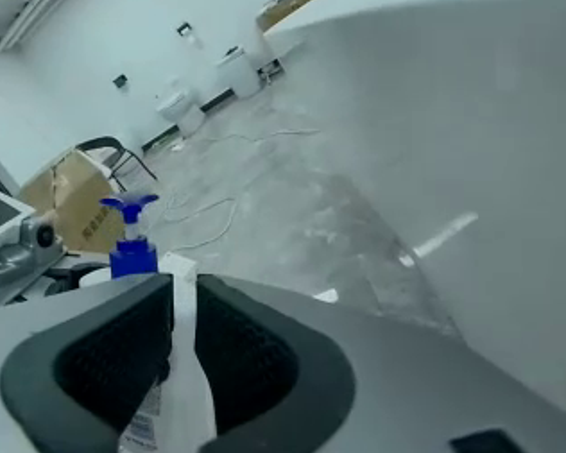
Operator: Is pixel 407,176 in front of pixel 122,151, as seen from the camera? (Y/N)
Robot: Y.
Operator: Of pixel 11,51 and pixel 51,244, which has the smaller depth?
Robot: Pixel 51,244.
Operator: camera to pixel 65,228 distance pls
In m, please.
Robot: Approximately 1.16 m.
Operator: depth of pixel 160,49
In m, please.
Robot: Approximately 2.66 m.
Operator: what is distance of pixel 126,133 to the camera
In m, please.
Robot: Approximately 3.19 m.
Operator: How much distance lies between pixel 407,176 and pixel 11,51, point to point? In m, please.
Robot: Approximately 4.71 m.
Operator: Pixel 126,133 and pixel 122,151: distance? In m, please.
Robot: Approximately 1.76 m.
